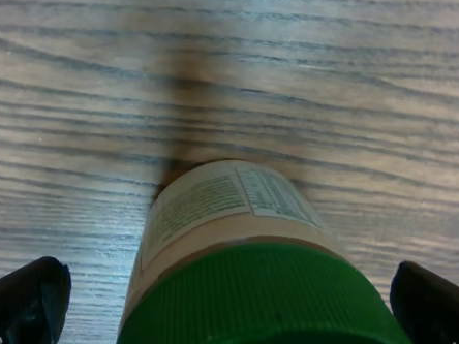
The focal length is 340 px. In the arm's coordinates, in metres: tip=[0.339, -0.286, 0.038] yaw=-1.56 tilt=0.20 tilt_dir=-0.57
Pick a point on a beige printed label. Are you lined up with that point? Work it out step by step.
Beige printed label: at (224, 205)
Going straight down, the gripper lands at: (211, 211)
Gap right in the picture ≈ 0.001 m
Gap up in the picture ≈ 0.021 m
Picture right, in the arm's axes = (cos(yaw), sin(yaw)) = (cos(-1.56), sin(-1.56)) = (0.011, -1.000)
Picture up, in the arm's axes = (-sin(yaw), cos(yaw)) = (1.000, 0.011)
Move = gap right × picture right + gap up × picture up = 0.001 × (0.011, -1.000) + 0.021 × (1.000, 0.011) = (0.021, -0.001) m
Goal = tip + move = (0.339, -0.286) + (0.021, -0.001) = (0.360, -0.287) m
Length of the move = √(0.021² + (-0.001)²) = 0.021 m
Lined up (within 0.02 m)? 0.021 ≥ 0.02, so no
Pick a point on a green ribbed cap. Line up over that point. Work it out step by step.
Green ribbed cap: at (256, 294)
Going straight down, the gripper lands at: (211, 211)
Gap right in the picture ≈ 0.003 m
Gap up in the picture ≈ 0.016 m, after correcting for the viewing angle (in raw pixels, the point is below the landing spot)
Picture right, in the arm's axes = (cos(yaw), sin(yaw)) = (cos(-1.56), sin(-1.56)) = (0.011, -1.000)
Picture up, in the arm's axes = (-sin(yaw), cos(yaw)) = (1.000, 0.011)
Move = gap right × picture right + gap up × picture up = 0.003 × (0.011, -1.000) + 0.016 × (1.000, 0.011) = (0.016, -0.003) m
Goal = tip + move = (0.339, -0.286) + (0.016, -0.003) = (0.355, -0.289) m
Length of the move = √(0.016² + (-0.003)²) = 0.016 m
Lined up before moving (within 0.02 m)? 0.016 < 0.02, so yes
